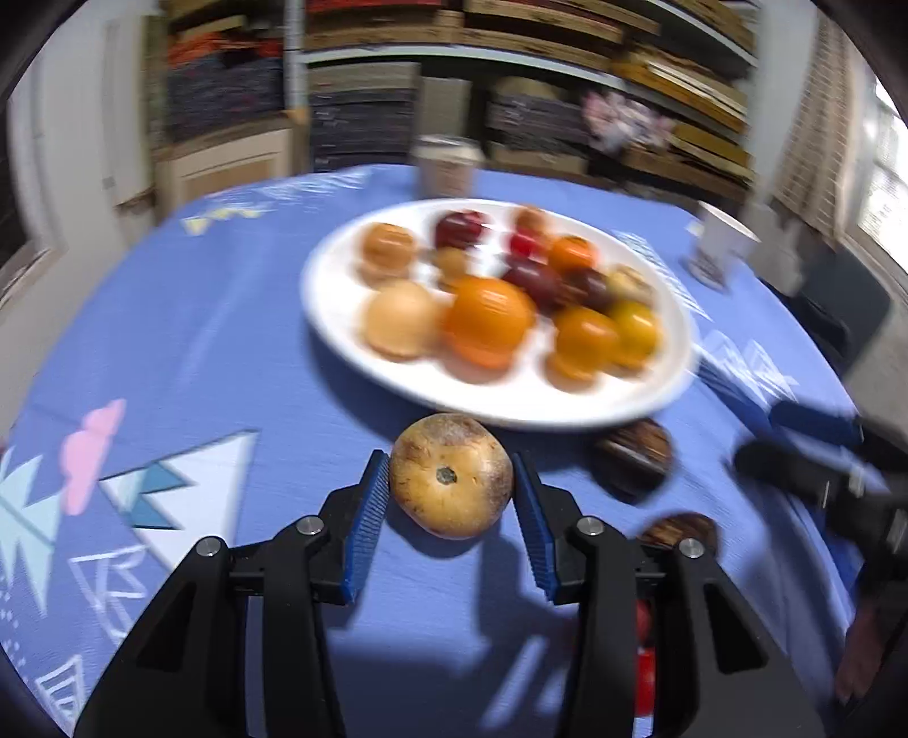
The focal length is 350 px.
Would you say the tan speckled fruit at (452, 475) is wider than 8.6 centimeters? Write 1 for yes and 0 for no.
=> 0
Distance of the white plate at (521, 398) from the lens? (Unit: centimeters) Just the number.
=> 17.2
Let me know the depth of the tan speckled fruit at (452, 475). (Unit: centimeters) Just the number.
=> 10.6
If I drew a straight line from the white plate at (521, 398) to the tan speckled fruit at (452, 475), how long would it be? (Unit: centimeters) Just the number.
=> 7.7
